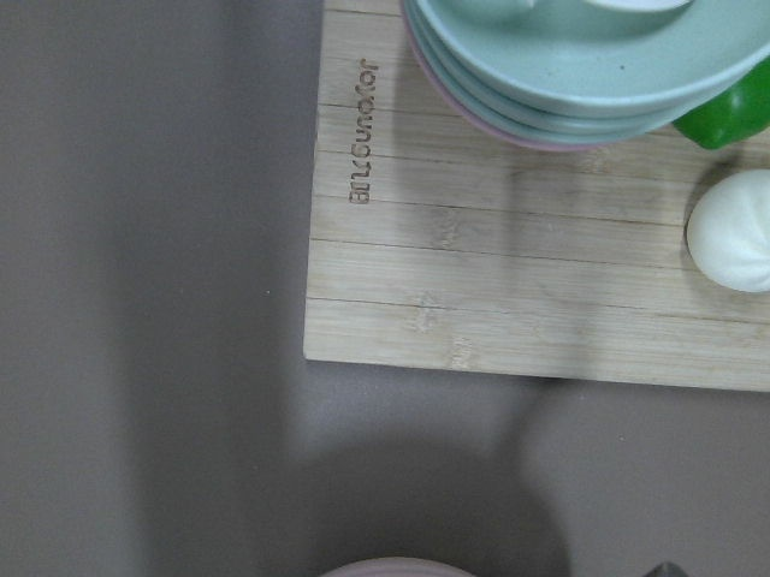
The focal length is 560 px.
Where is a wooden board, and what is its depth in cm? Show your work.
Position in the image: (490, 257)
Endpoints: (314, 177), (693, 204)
Size in pixels = sqrt((693 - 314)^2 + (204 - 177)^2) = 380 px
True size ≈ 19.7 cm
Depth = focal length * true size / size in pixels = 560 * 19.7 / 380 = 29.0 cm
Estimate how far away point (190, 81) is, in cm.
29.2
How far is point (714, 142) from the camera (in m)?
0.254
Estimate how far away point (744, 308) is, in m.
0.296
